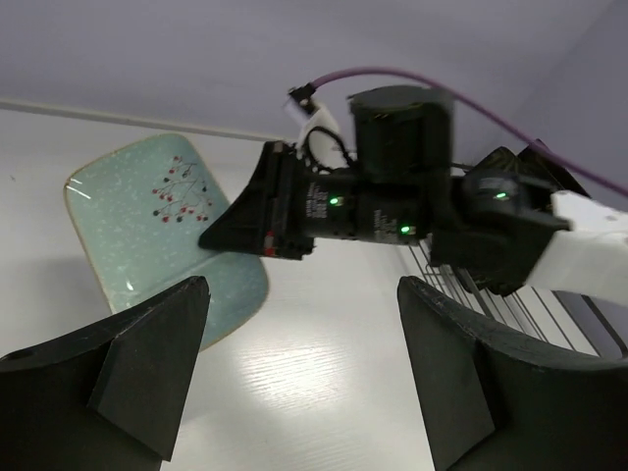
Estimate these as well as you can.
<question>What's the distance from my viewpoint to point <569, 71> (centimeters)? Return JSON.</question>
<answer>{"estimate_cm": 80.9}</answer>
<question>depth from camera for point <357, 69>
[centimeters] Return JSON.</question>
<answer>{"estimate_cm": 71.0}</answer>
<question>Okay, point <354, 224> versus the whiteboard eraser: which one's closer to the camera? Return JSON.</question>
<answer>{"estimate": null}</answer>
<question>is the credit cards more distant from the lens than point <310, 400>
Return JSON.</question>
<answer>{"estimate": null}</answer>
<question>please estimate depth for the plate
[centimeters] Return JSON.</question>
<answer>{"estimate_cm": 35.2}</answer>
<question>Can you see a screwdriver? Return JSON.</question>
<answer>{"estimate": false}</answer>
